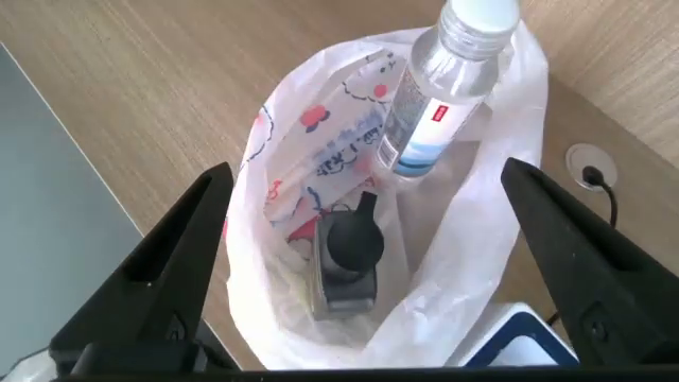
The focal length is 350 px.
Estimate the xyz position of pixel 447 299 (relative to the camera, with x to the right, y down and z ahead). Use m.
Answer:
(0.075, 0.076, 0.237)

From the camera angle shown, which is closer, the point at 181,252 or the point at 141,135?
the point at 181,252

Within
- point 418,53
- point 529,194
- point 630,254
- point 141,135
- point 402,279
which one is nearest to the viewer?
point 630,254

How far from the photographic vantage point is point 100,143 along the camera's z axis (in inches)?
13.38

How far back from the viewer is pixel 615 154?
0.390m

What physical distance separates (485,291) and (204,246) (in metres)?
0.206

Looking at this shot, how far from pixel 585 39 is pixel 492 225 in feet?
0.910

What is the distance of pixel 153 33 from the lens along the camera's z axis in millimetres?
399

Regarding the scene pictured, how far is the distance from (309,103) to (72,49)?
290 millimetres

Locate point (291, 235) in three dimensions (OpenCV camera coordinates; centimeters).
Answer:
(-4.2, 4.1, 31.3)

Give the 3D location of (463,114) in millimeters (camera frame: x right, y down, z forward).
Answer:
(82, -49, 225)

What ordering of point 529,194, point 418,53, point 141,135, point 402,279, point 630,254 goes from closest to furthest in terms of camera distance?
point 630,254 → point 529,194 → point 418,53 → point 402,279 → point 141,135

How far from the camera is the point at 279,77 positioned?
0.386 meters

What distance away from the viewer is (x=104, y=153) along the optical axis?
33.6 centimetres

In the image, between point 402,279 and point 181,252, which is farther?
point 402,279

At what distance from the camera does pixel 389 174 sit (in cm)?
31.1

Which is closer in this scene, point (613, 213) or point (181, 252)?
point (181, 252)

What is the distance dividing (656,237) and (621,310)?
15.33 inches

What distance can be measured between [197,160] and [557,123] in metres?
0.401

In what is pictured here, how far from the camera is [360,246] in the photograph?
0.634ft

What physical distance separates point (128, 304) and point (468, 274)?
0.223 meters

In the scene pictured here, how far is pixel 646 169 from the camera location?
0.384 metres

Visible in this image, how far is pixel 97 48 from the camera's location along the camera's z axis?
0.385 metres
